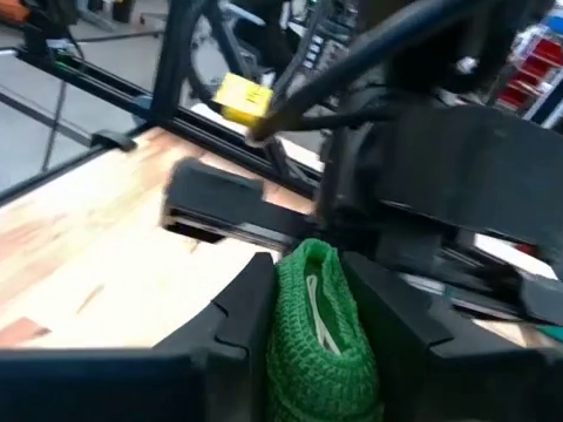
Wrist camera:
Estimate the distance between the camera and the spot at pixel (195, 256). 42.6 cm
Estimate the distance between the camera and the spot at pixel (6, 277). 32.0 cm
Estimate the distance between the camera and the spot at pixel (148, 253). 40.2 cm
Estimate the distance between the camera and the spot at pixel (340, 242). 15.2 cm
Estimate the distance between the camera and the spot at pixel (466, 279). 17.1 cm
